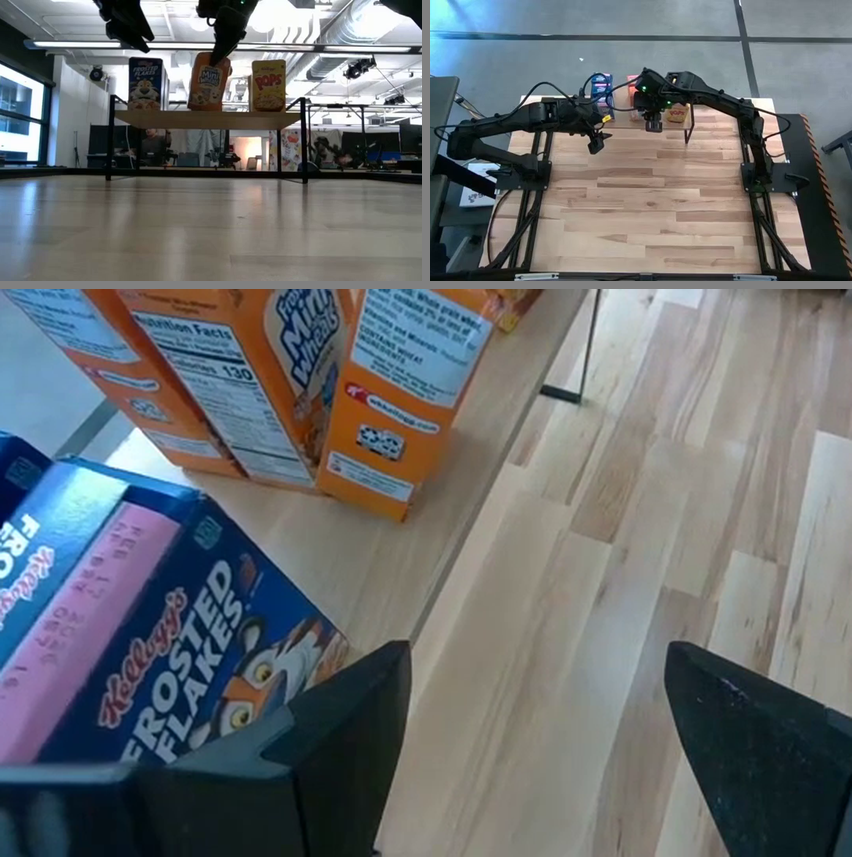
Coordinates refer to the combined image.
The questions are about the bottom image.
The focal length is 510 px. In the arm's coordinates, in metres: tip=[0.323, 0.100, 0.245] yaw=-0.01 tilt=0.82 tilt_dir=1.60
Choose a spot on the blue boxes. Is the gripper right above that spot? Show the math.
Blue boxes: at (119, 652)
Going straight down, the gripper lands at: (536, 782)
Offset right in the picture ≈ -0.089 m
Offset up in the picture ≈ 0.001 m
Picture right, in the arm's axes = (cos(yaw), sin(yaw)) = (cos(-0.01), sin(-0.01)) = (1.000, -0.010)
Picture up, in the arm's axes = (-sin(yaw), cos(yaw)) = (0.010, 1.000)
Move = offset right × picture right + offset up × picture up = -0.089 × (1.000, -0.010) + 0.001 × (0.010, 1.000) = (-0.089, 0.002) m
Goal = tip + move = (0.323, 0.100) + (-0.089, 0.002) = (0.234, 0.102) m
Distance to move = √((-0.089)² + 0.002²) = 0.089 m
Lined up (within 0.02 m)? 0.089 ≥ 0.02, so no
